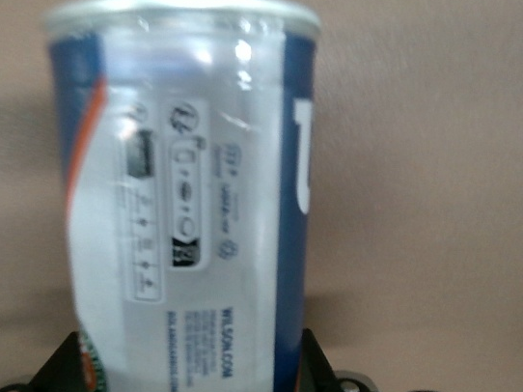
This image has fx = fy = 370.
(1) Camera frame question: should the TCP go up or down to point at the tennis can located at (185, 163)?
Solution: up
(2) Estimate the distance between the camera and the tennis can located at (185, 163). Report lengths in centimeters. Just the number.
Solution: 8.4
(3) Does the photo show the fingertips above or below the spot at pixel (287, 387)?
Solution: above
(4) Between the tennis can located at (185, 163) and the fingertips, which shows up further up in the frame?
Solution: the tennis can located at (185, 163)
